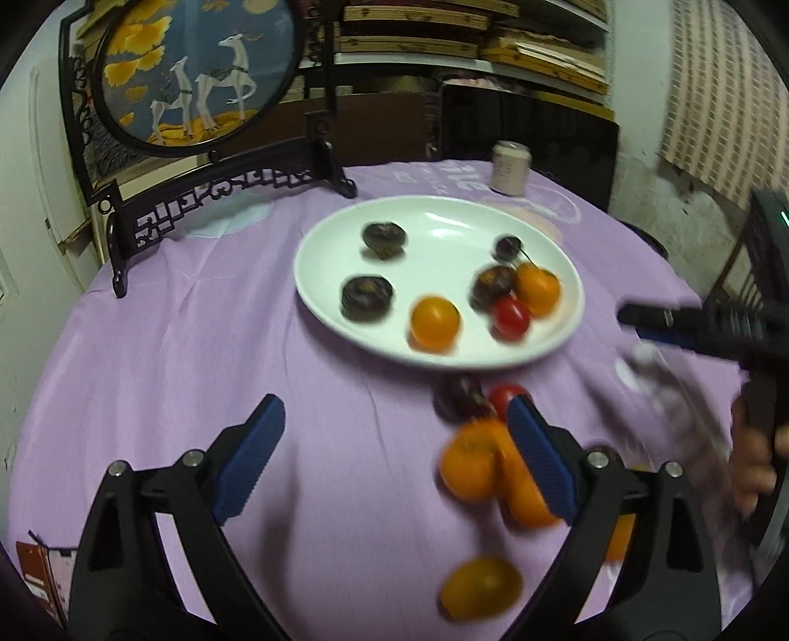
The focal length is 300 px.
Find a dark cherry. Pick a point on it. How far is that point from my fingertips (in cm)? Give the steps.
Where the fingertips would meet: at (394, 392), depth ≈ 13.1 cm
Dark cherry: at (365, 295), depth ≈ 21.8 cm
Ahead = object depth - fingertip depth = 21.8 - 13.1 = 8.7 cm
Right of the fingertips ≈ -2.1 cm
Down from the fingertips ≈ -4.8 cm
Distance = sqrt(ahead^2 + right^2 + down^2) = sqrt(8.7^2 + (-2.1)^2 + (-4.8)^2) = 10.2 cm
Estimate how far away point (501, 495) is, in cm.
13.9
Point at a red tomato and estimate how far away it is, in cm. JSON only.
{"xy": [511, 314], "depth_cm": 20.3}
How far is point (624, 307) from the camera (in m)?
0.147
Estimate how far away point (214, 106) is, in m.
0.282
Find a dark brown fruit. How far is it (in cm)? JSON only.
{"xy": [497, 281], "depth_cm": 22.5}
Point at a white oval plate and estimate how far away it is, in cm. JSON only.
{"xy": [453, 234], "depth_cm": 33.4}
